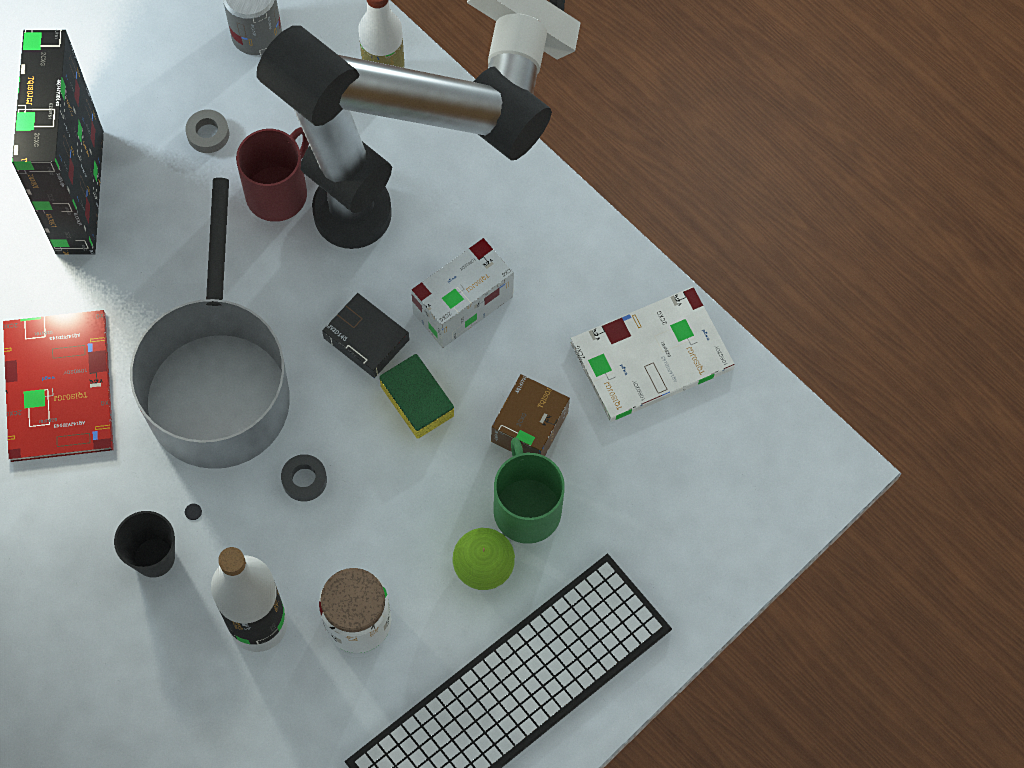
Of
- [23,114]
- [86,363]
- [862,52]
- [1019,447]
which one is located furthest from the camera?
[862,52]

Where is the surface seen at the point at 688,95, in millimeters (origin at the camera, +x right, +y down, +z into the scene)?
(341, -558, 3888)

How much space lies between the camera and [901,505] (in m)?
3.597

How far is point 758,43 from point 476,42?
0.551m

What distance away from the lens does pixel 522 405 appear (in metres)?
2.658

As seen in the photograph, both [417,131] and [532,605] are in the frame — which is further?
[417,131]

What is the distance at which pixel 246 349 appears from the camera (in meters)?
2.742

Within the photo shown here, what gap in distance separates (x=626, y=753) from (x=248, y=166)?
49.65 inches

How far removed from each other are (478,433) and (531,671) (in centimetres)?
33.6

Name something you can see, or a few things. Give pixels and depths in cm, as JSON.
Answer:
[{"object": "can", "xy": [253, 24], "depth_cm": 282.6}]

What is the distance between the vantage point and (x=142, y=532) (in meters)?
2.620

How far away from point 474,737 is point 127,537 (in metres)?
0.517

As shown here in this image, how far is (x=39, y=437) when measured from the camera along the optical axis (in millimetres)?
2684

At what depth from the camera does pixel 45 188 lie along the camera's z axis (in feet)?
8.533

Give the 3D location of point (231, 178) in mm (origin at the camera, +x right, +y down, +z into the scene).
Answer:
(-396, -290, 2839)

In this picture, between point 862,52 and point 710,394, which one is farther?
point 862,52

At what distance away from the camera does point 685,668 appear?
8.521 ft

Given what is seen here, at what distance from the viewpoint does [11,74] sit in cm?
289.3
